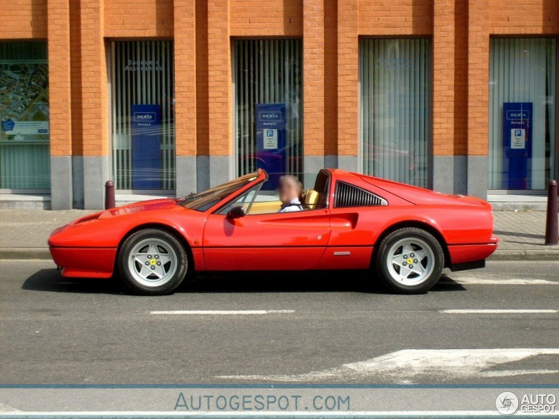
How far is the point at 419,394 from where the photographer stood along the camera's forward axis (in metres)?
5.55

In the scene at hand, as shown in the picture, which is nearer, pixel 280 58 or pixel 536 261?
pixel 536 261

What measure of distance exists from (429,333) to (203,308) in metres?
2.29

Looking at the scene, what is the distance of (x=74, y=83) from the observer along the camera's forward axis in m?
15.9

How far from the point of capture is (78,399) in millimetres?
5445

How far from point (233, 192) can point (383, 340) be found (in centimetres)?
275

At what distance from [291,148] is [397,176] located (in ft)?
6.95

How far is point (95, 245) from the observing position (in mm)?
8742

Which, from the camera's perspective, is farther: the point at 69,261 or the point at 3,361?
the point at 69,261

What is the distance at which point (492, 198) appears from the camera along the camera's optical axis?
15859 millimetres

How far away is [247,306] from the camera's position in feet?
27.5

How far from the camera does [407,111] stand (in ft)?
53.0

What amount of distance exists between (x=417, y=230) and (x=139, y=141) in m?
8.77

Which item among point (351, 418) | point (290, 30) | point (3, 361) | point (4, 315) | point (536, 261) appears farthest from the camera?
point (290, 30)

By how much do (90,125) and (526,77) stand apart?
8258mm

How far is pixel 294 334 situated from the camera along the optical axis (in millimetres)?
7230

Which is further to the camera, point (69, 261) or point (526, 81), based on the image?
point (526, 81)

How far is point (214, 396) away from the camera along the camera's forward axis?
18.0 feet

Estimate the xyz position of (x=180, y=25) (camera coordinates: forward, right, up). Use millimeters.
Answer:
(15555, -1820, 3395)

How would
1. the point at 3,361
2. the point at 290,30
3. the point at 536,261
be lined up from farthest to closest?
the point at 290,30 > the point at 536,261 > the point at 3,361

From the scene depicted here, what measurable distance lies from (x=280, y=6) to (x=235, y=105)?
2042 mm

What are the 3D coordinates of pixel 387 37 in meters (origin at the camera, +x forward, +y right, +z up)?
(15.88, 2.02, 3.24)

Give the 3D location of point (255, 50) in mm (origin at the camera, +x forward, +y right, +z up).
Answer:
(16141, -463, 3031)
